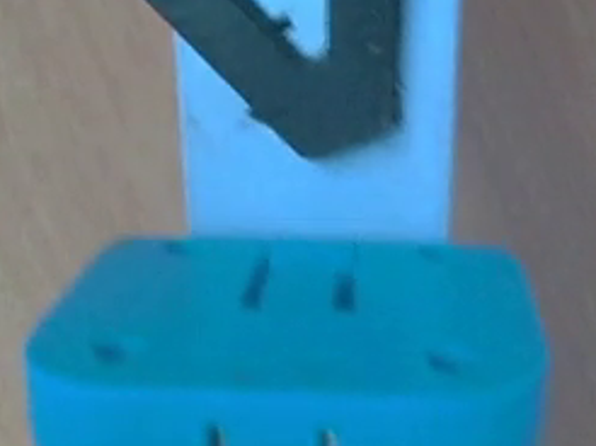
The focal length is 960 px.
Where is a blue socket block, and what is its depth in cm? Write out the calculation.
Position in the image: (221, 376)
Endpoints: (29, 376), (543, 385)
Span in the image = √((543 − 29)² + (385 − 376)²) = 514 px
Real span ≈ 5.8 cm
Distance from the camera = focal length × real span ÷ span in the image = 960 × 5.8 ÷ 514 = 10.8 cm
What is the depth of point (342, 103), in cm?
14.5
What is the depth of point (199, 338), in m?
0.115
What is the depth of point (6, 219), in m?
0.294
